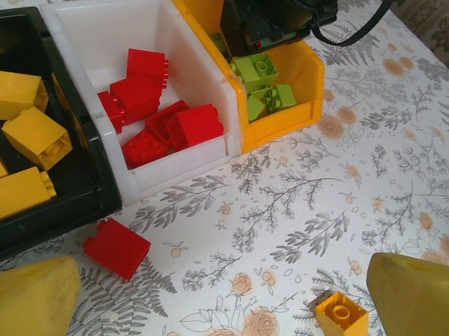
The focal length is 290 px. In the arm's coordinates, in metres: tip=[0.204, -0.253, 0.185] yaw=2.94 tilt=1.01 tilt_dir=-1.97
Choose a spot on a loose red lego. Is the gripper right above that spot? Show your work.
Loose red lego: at (116, 248)
Going straight down, the gripper lands at: (163, 306)
Error right in the image ≈ -0.041 m
Error up in the image ≈ 0.037 m
Image right, in the arm's axes = (cos(yaw), sin(yaw)) = (cos(2.94), sin(2.94)) = (-0.980, 0.200)
Image up, in the arm's axes = (-sin(yaw), cos(yaw)) = (-0.200, -0.980)
Move = error right × image right + error up × image up = -0.041 × (-0.980, 0.200) + 0.037 × (-0.200, -0.980) = (0.033, -0.044) m
Target = tip + move = (0.204, -0.253) + (0.033, -0.044) = (0.237, -0.297) m
Distance to move = √(0.033² + (-0.044)²) = 0.055 m
Lined up (within 0.02 m)? 0.055 ≥ 0.02, so no
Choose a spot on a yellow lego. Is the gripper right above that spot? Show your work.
Yellow lego: at (340, 316)
Going straight down, the gripper lands at: (163, 306)
Error right in the image ≈ 0.152 m
Error up in the image ≈ -0.009 m
Image right, in the arm's axes = (cos(yaw), sin(yaw)) = (cos(2.94), sin(2.94)) = (-0.980, 0.200)
Image up, in the arm's axes = (-sin(yaw), cos(yaw)) = (-0.200, -0.980)
Move = error right × image right + error up × image up = 0.152 × (-0.980, 0.200) + (-0.009) × (-0.200, -0.980) = (-0.147, 0.039) m
Target = tip + move = (0.204, -0.253) + (-0.147, 0.039) = (0.057, -0.214) m
Distance to move = √((-0.147)² + 0.039²) = 0.152 m
Lined up (within 0.02 m)? 0.152 ≥ 0.02, so no
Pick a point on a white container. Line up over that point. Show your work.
White container: at (181, 165)
Going straight down, the gripper lands at: (163, 306)
Error right in the image ≈ 0.002 m
Error up in the image ≈ 0.108 m
Image right, in the arm's axes = (cos(yaw), sin(yaw)) = (cos(2.94), sin(2.94)) = (-0.980, 0.200)
Image up, in the arm's axes = (-sin(yaw), cos(yaw)) = (-0.200, -0.980)
Move = error right × image right + error up × image up = 0.002 × (-0.980, 0.200) + 0.108 × (-0.200, -0.980) = (-0.024, -0.105) m
Target = tip + move = (0.204, -0.253) + (-0.024, -0.105) = (0.180, -0.358) m
Distance to move = √((-0.024)² + (-0.105)²) = 0.108 m
Lined up before moving (within 0.02 m)? 0.108 ≥ 0.02, so no
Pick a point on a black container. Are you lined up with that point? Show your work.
Black container: at (88, 188)
Going straight down, the gripper lands at: (163, 306)
Error right in the image ≈ -0.068 m
Error up in the image ≈ 0.076 m
Image right, in the arm's axes = (cos(yaw), sin(yaw)) = (cos(2.94), sin(2.94)) = (-0.980, 0.200)
Image up, in the arm's axes = (-sin(yaw), cos(yaw)) = (-0.200, -0.980)
Move = error right × image right + error up × image up = -0.068 × (-0.980, 0.200) + 0.076 × (-0.200, -0.980) = (0.051, -0.088) m
Target = tip + move = (0.204, -0.253) + (0.051, -0.088) = (0.255, -0.341) m
Distance to move = √(0.051² + (-0.088)²) = 0.102 m
Lined up (within 0.02 m)? 0.102 ≥ 0.02, so no
